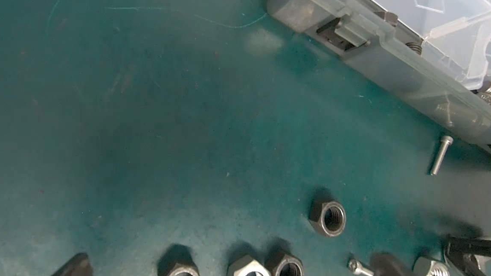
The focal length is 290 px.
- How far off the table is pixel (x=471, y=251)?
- 1.8 cm.
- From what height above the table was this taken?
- 17.0 cm.
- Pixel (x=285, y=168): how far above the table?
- 0.0 cm.
